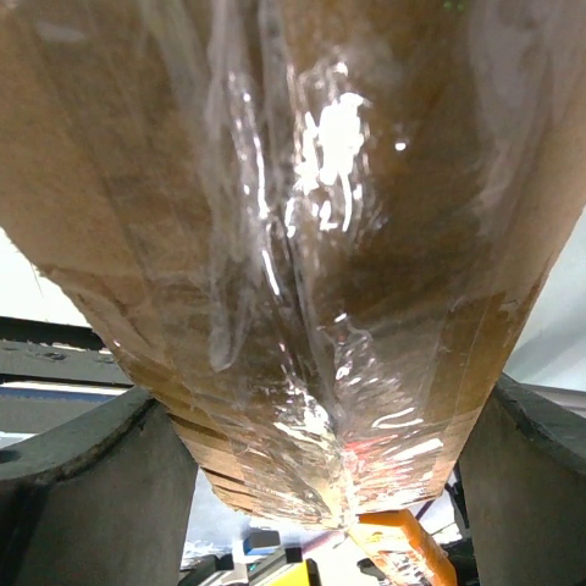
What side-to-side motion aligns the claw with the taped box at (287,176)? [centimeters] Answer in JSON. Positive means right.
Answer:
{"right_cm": -0.3}
